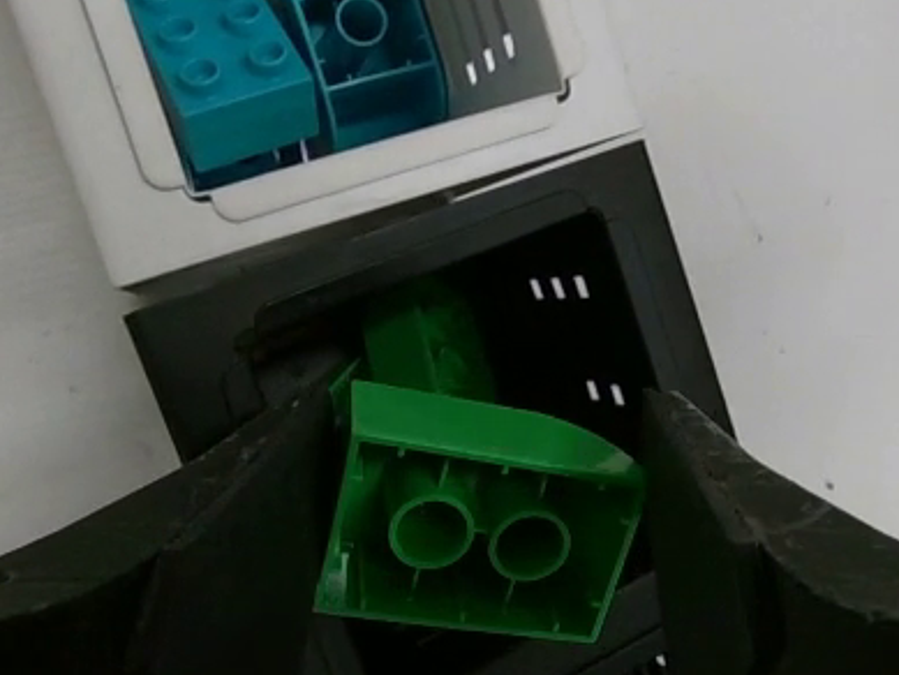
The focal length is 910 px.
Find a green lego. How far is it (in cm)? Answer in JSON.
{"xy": [484, 516], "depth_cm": 13.7}
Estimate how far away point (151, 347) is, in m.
0.152
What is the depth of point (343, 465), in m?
0.139
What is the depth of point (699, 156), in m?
0.344
